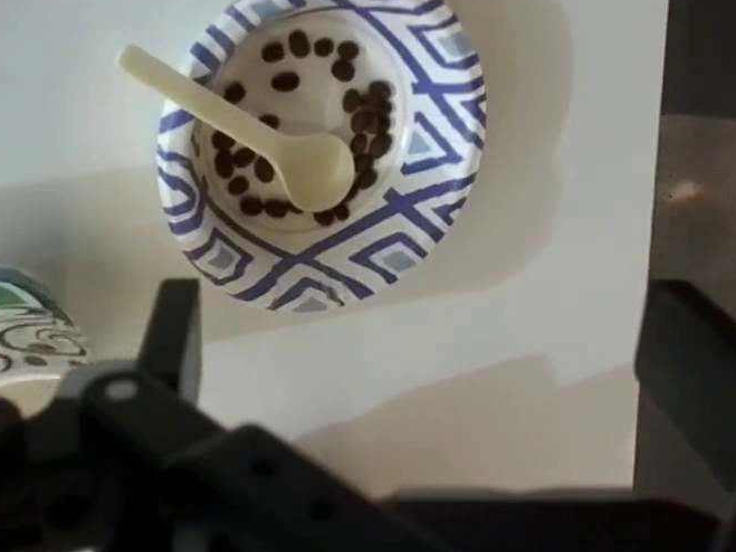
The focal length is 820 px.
Prompt: How far away does point [594, 139] sit from the point where this was shot? In meters, please. Number only.
Response: 0.455

Prompt: Let me know the depth of the pale spoon at [258, 132]. In meters, please. Number only.
Response: 0.321

Prompt: Give the depth of point [18, 31] relative to the camera. In meters, please. Number only.
Response: 0.292

Prompt: Tell me the distance from the viewpoint to point [382, 323]. In meters, please. Number only.
Response: 0.437

Prompt: Can you tell if point [662, 332] is closer to the camera than point [327, 453]?
Response: Yes

